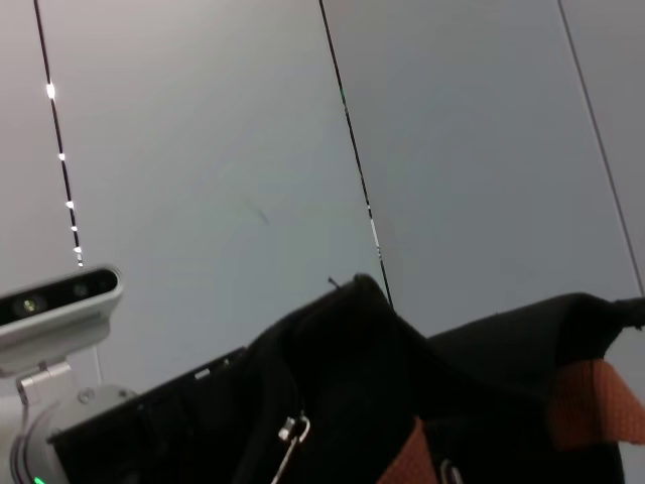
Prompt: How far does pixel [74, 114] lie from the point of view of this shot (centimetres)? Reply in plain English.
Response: Pixel [74, 114] sits 78.8 cm from the camera.

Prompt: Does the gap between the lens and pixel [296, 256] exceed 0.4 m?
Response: Yes.

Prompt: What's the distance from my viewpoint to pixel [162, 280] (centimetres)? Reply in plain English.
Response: The camera sees pixel [162, 280] at a depth of 79.2 cm.

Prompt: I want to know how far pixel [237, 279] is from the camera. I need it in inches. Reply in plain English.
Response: The range from the camera to pixel [237, 279] is 32.9 in.

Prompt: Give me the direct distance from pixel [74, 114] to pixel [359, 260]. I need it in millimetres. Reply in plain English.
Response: The Euclidean distance from pixel [74, 114] to pixel [359, 260] measures 441 mm.

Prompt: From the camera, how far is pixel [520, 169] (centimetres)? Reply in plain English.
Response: The z-distance from the camera to pixel [520, 169] is 66.3 cm.

